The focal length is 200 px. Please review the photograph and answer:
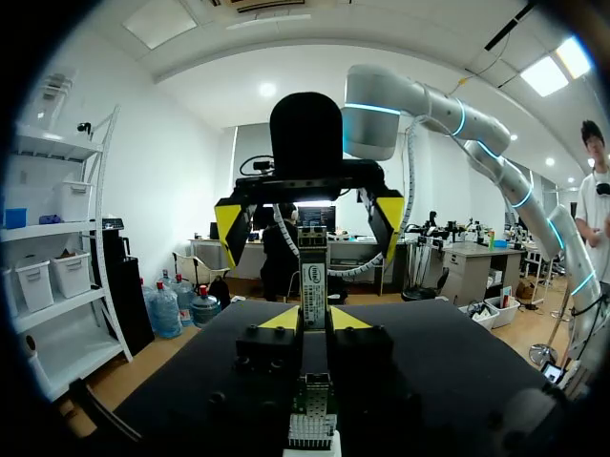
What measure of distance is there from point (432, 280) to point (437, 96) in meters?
2.187

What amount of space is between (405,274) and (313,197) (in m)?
2.665

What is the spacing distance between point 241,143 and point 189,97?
131.0 centimetres

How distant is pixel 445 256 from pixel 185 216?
3.122 metres

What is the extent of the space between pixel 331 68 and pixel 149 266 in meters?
2.799

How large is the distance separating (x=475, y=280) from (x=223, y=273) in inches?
101.11

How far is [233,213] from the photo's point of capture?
0.122 meters

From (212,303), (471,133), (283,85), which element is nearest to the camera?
(471,133)

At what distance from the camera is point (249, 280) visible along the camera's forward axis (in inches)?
122.47

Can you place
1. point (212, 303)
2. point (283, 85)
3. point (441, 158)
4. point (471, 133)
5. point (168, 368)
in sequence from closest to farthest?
point (168, 368)
point (471, 133)
point (212, 303)
point (283, 85)
point (441, 158)

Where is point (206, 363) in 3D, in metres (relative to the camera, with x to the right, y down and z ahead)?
(-0.182, 0.242, 0.272)

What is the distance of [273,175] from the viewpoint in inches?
7.48

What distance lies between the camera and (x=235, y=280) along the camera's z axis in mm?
3080

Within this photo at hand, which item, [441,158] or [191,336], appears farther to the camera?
[441,158]

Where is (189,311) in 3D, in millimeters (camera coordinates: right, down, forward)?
(-1082, 761, 1529)

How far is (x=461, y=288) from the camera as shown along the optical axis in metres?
1.360

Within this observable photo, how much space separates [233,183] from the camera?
3093mm

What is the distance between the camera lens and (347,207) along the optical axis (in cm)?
289.9

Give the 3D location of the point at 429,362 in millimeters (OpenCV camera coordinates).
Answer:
(225, 245, 254)

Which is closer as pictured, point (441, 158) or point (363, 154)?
point (363, 154)

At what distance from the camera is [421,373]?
0.757ft

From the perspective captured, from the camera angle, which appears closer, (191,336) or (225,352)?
(225,352)

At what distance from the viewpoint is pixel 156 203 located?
70.33 inches
